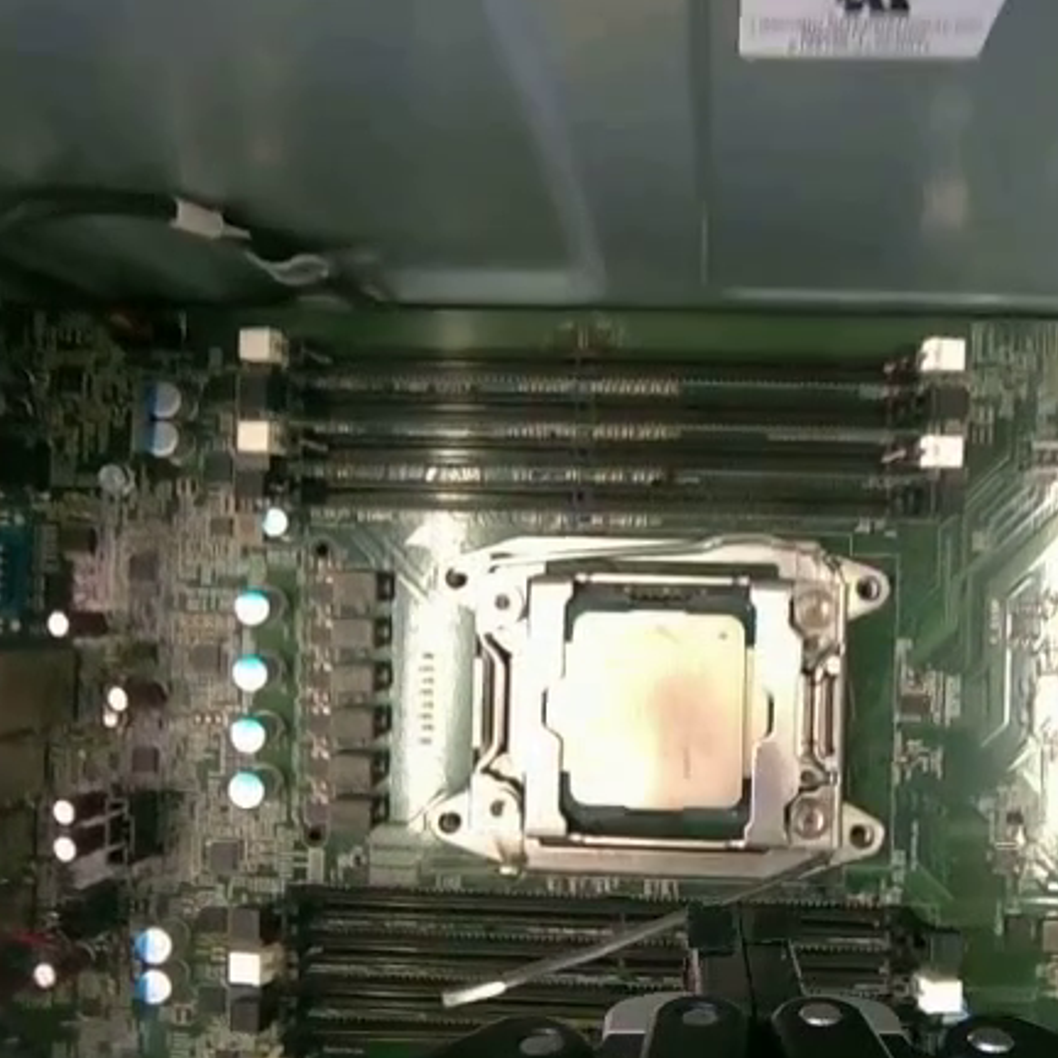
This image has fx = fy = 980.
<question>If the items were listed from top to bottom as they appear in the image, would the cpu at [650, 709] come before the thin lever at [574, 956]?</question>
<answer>yes</answer>
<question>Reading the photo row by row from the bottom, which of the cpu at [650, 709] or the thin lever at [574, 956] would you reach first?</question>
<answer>the thin lever</answer>
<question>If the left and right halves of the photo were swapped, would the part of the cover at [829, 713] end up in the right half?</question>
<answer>no</answer>
